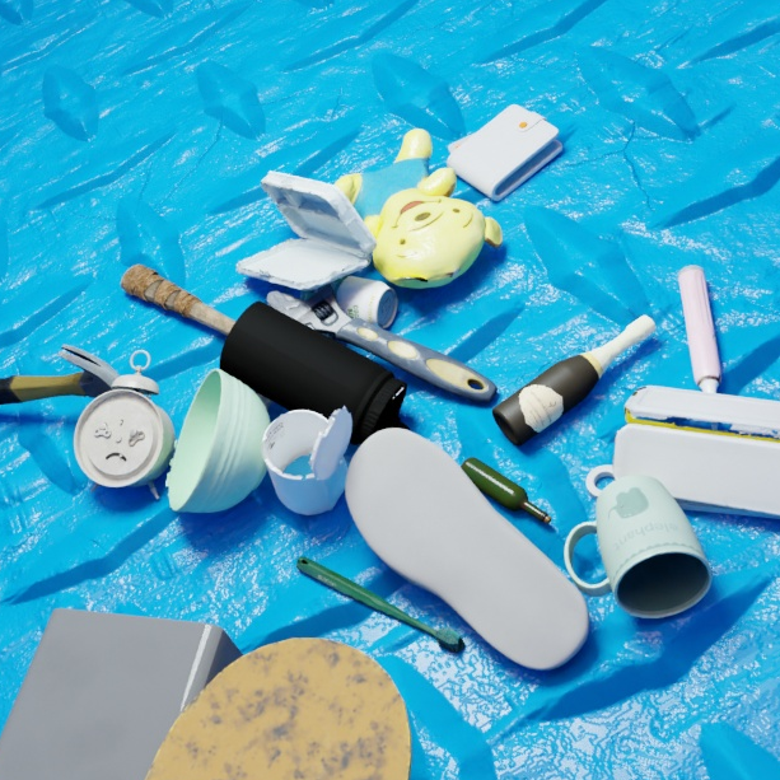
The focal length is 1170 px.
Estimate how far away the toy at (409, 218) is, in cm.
132.7
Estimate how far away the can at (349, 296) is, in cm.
130.1
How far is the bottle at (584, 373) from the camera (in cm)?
115.0
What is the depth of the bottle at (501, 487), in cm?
110.4
